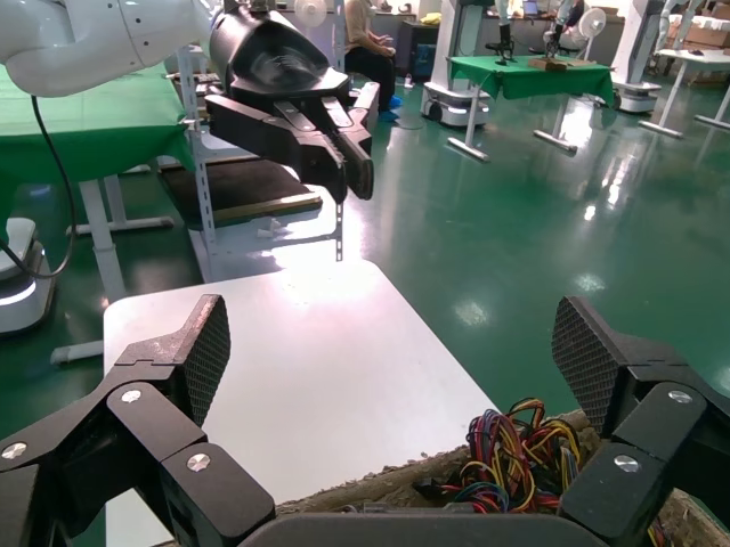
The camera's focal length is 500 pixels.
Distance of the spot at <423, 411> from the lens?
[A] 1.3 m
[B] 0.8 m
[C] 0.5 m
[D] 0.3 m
B
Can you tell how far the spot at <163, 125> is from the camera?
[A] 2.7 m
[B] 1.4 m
B
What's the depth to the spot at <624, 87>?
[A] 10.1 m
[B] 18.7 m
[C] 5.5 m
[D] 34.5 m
C
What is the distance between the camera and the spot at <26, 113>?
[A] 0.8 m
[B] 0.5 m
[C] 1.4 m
C
